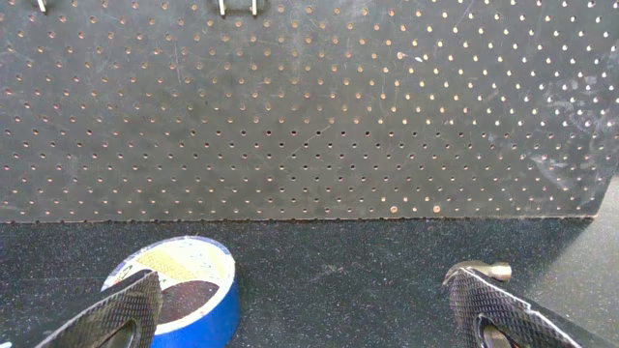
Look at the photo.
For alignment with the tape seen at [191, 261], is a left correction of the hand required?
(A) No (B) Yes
B
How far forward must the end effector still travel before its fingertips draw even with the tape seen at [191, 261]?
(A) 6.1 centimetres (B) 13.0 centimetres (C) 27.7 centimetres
B
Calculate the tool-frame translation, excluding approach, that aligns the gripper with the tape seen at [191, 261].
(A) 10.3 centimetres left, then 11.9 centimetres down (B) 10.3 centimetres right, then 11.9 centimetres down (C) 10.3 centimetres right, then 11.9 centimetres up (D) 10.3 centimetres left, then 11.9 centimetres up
A
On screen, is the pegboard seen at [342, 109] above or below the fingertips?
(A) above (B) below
A
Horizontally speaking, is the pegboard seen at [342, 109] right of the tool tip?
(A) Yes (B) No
A
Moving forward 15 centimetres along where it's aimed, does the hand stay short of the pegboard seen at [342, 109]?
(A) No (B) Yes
B
